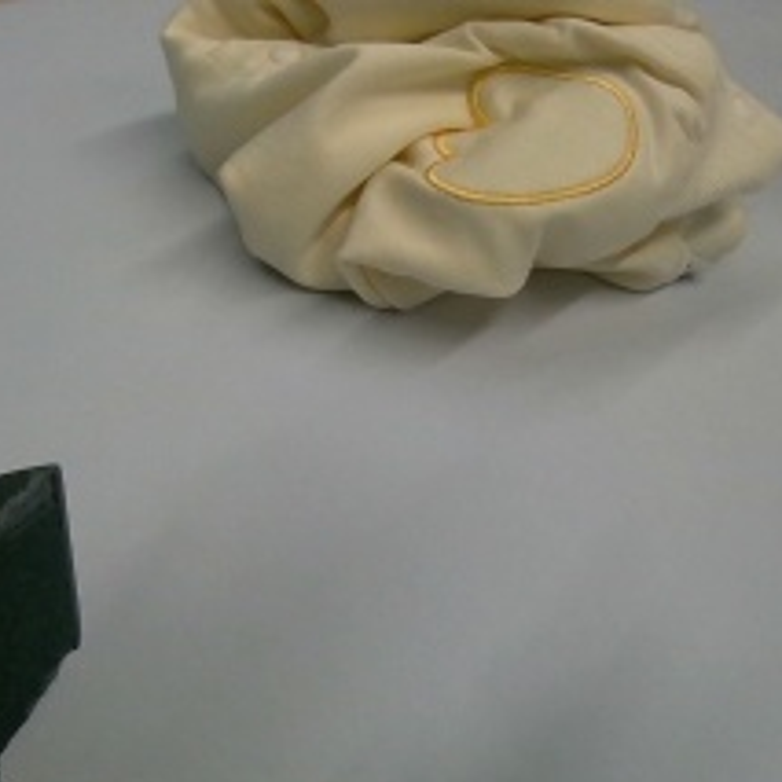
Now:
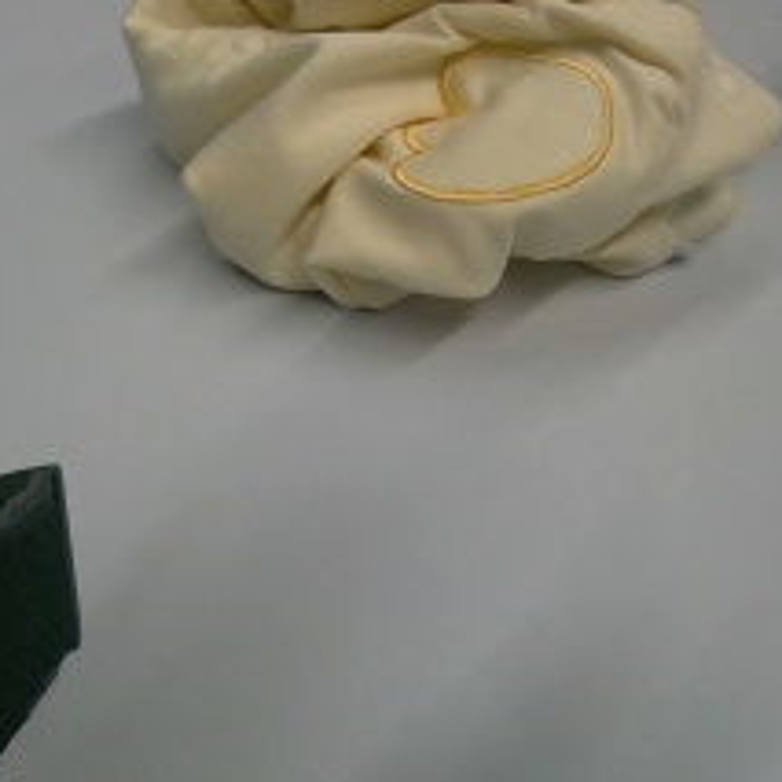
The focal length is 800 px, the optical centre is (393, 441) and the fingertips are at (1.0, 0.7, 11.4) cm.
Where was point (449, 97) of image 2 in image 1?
[478, 110]
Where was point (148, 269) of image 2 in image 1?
[175, 269]
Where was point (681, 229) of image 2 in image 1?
[694, 246]
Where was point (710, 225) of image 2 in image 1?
[721, 245]
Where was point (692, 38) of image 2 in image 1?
[708, 62]
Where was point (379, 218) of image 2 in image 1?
[411, 217]
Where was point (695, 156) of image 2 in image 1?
[712, 172]
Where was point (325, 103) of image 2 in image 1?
[361, 108]
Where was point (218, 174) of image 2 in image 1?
[255, 172]
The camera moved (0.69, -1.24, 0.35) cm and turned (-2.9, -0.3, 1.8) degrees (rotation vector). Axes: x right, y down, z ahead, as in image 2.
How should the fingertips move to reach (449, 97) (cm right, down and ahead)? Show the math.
Match in image 1: (478, 110)
Lens distortion: small
Without the rotation = (478, 110) rotated by (2.9, 0.3, -1.8) degrees = (473, 59)
Parallax in y = 59 - 97 = -38 px
Pixels from centre = 59 - 441 = -382 px
Depth = (focal length * move down - pixels from centre * move ahead) / parallax = (800 * (-1.24) - (-382) * 0.35) / (-38) = (-992 - (-133.7)) / (-38) = -858.3 / (-38) = 22.6 cm
Right of the camera = (x - centre x) * depth / focal length = (449 - 393) * 22.6 / 800 = 1.6 cm
Down from the camera = (y - centre y) * depth / focal length = (97 - 441) * 22.6 / 800 = -9.7 cm
Offset = (right, down, depth) - fingertips = (1.6, -9.7, 22.6) - (1.0, 0.7, 11.4) = (0.6, -10.4, 11.2) cm
Between the fingers? no
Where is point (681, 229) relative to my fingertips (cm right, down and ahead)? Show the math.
Match in image 1: (694, 246)
Lens distortion: small
Without the rotation = (694, 246) rotated by (2.9, 0.3, -1.8) degrees = (696, 192)
Parallax in y = 192 - 229 = -37 px
Pixels from centre = 192 - 441 = -249 px
Depth = (focal length * move down - pixels from centre * move ahead) / parallax = (800 * (-1.24) - (-249) * 0.35) / (-37) = (-992 - (-87.15)) / (-37) = -904.85 / (-37) = 24.5 cm
Right of the camera = (x - centre x) * depth / focal length = (681 - 393) * 24.5 / 800 = 8.8 cm
Down from the camera = (y - centre y) * depth / focal length = (229 - 441) * 24.5 / 800 = -6.5 cm
Offset = (right, down, depth) - fingertips = (8.8, -6.5, 24.5) - (1.0, 0.7, 11.4) = (7.8, -7.2, 13.1) cm
Between the fingers? no
